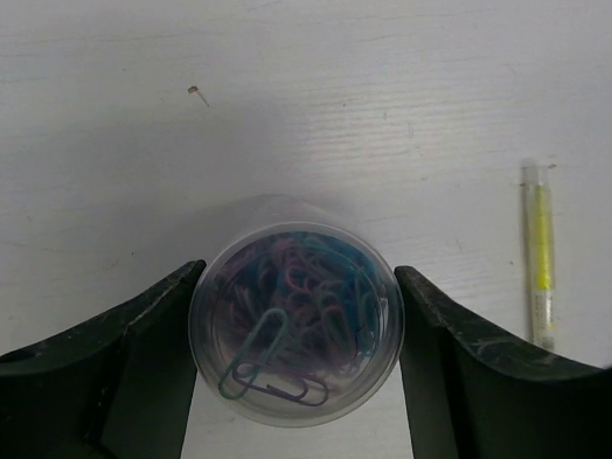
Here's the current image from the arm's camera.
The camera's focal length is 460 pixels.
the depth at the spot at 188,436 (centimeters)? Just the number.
20.3
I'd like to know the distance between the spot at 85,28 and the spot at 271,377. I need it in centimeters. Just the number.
14.5
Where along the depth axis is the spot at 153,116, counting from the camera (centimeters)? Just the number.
17.9
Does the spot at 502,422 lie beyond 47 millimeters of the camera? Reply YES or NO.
YES.
